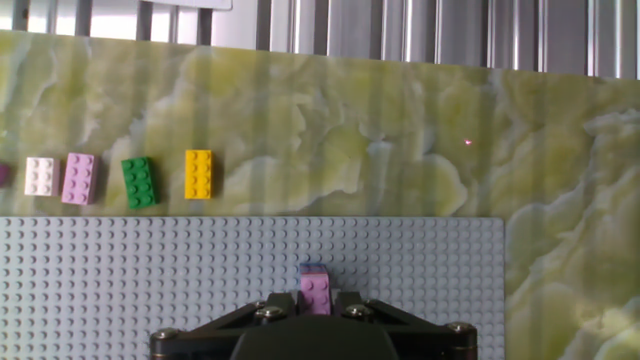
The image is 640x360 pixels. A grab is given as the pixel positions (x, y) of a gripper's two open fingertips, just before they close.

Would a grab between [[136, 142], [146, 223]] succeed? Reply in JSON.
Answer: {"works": true}

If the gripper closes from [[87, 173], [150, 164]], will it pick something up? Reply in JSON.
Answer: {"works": false, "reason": "blocked"}

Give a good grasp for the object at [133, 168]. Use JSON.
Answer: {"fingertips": [[110, 188], [172, 177]]}

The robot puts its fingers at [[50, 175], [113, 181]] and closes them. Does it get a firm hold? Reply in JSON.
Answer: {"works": false, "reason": "blocked"}

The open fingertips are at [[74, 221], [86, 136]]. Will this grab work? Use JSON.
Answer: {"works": true}

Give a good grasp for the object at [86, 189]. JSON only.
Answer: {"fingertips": [[75, 217], [89, 140]]}

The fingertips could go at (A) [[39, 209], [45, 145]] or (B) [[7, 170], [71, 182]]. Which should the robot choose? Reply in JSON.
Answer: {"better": "A", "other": "blocked"}

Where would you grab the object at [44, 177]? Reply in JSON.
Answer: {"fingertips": [[31, 230], [62, 124]]}

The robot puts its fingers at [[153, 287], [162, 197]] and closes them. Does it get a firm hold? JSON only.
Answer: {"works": false, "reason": "misses"}

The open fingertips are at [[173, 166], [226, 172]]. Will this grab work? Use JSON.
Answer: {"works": true}

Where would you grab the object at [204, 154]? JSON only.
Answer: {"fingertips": [[169, 174], [228, 175]]}

